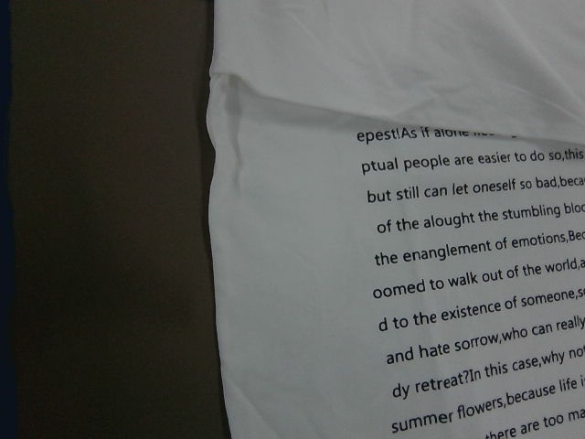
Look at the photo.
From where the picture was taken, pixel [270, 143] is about 28 cm away.
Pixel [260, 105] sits 28 cm from the camera.
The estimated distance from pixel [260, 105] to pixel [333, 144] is 6 cm.
